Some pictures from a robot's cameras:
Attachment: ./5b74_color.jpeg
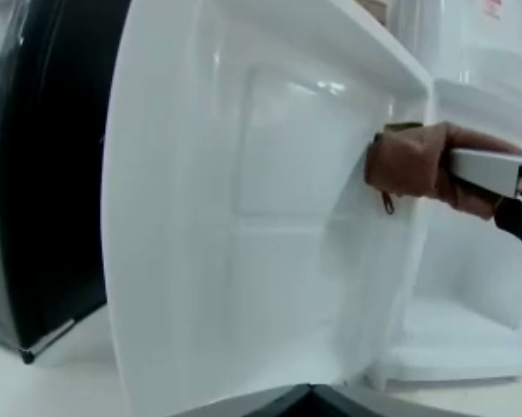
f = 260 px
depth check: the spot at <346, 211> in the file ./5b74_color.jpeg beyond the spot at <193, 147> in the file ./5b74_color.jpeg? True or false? true
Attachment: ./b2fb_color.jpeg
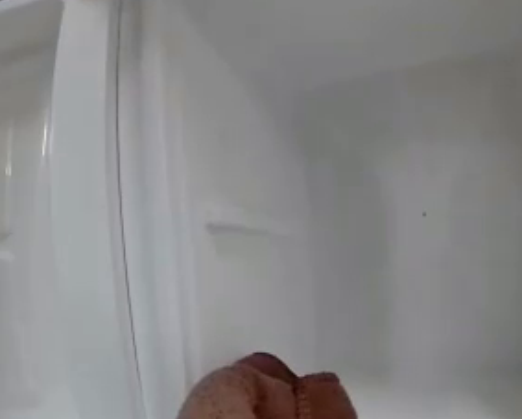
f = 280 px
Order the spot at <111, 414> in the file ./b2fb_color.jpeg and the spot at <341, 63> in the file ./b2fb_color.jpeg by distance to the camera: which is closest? the spot at <111, 414> in the file ./b2fb_color.jpeg
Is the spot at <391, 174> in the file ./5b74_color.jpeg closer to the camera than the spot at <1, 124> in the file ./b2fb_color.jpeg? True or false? false
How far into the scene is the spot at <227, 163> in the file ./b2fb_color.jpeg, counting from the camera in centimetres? 17.4 centimetres
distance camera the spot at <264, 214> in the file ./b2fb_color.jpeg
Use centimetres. 20.2 centimetres
